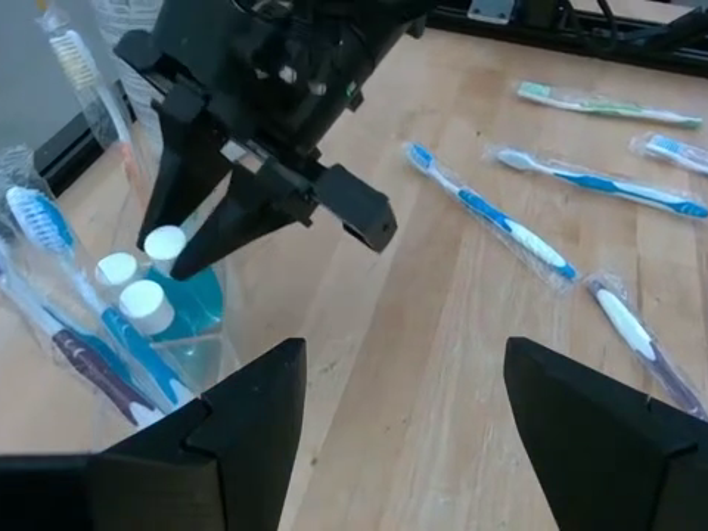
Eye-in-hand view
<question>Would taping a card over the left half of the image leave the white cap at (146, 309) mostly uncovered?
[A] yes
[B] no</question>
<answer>B</answer>
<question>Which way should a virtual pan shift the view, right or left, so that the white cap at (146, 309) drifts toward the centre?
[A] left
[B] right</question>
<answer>A</answer>
